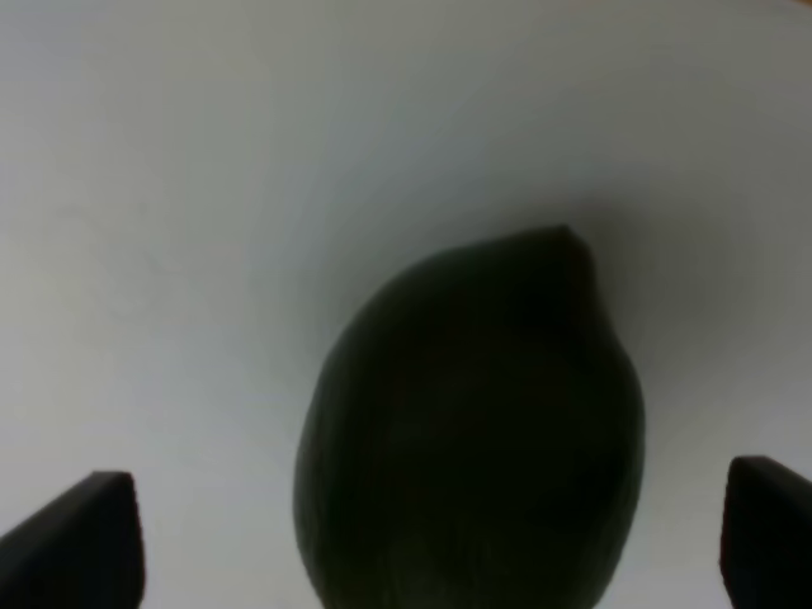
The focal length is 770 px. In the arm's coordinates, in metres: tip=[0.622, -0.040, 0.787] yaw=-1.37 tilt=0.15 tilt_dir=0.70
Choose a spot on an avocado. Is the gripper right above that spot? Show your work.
Avocado: pixel (470, 463)
Spot straight below the gripper: (426, 478)
Offset right in the picture: about 0.007 m
Offset up in the picture: about 0.003 m
Picture right, in the arm's axes = (cos(yaw), sin(yaw)) = (cos(-1.37), sin(-1.37)) = (0.199, -0.980)
Picture up, in the arm's axes = (-sin(yaw), cos(yaw)) = (0.980, 0.199)
Move = offset right * picture right + offset up * picture up = 0.007 * (0.199, -0.980) + 0.003 * (0.980, 0.199) = (0.004, -0.006) m
Target = tip + move = (0.622, -0.040) + (0.004, -0.006) = (0.626, -0.046) m
Length of the move = sqrt(0.004^2 + (-0.006)^2) = 0.007 m
Lined up (within 0.02 m)? 0.007 < 0.02, so yes
